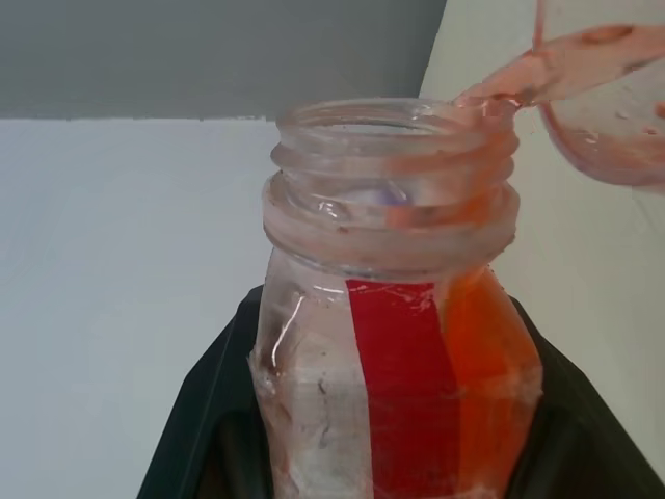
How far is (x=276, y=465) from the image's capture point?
0.065 m

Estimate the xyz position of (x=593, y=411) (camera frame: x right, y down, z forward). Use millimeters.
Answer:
(42, 26, 66)

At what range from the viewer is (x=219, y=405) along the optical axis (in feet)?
0.201

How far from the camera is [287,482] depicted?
0.065 m

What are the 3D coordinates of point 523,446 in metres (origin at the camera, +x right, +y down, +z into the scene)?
(0.031, 0.031, 0.066)

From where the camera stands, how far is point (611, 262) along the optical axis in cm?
27.1

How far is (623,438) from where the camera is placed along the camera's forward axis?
0.207 feet

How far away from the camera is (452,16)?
52.0 centimetres

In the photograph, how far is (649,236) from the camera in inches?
9.47

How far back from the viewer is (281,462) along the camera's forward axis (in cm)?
6.5

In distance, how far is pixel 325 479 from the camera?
0.064 meters

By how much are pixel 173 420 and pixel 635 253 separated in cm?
28.5

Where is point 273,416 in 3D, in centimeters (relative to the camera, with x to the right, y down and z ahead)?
(-0.9, 2.5, 6.3)
